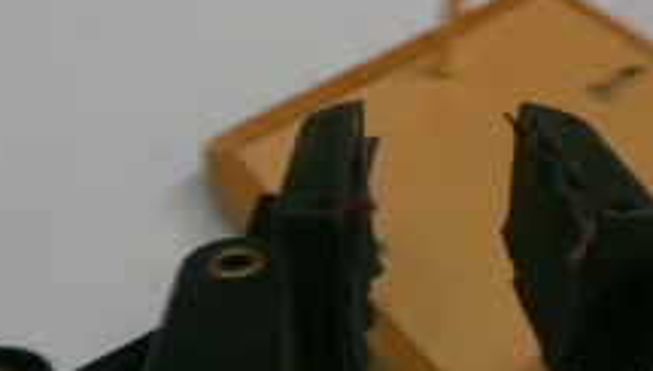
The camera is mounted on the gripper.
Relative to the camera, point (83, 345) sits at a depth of 183 mm.
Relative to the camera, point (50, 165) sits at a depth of 221 mm.
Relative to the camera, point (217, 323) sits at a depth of 66 mm.
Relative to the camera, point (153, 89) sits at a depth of 245 mm.
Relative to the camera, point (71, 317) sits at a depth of 188 mm.
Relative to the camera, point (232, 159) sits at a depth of 200 mm.
